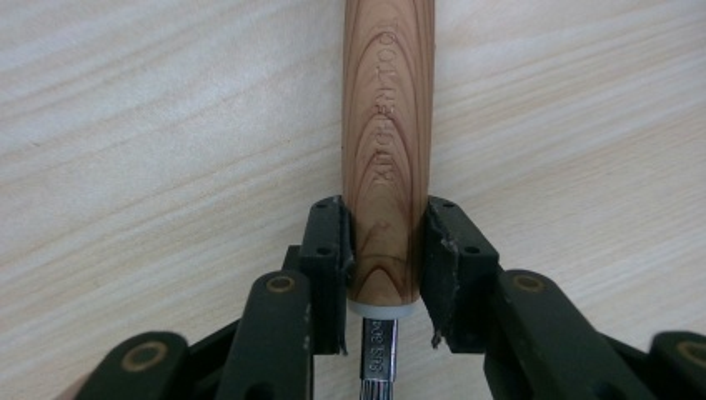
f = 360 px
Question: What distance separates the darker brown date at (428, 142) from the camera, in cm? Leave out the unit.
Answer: not in the image

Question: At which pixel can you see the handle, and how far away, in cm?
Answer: (387, 125), 8.9 centimetres

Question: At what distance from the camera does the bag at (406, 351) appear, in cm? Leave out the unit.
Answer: not in this picture

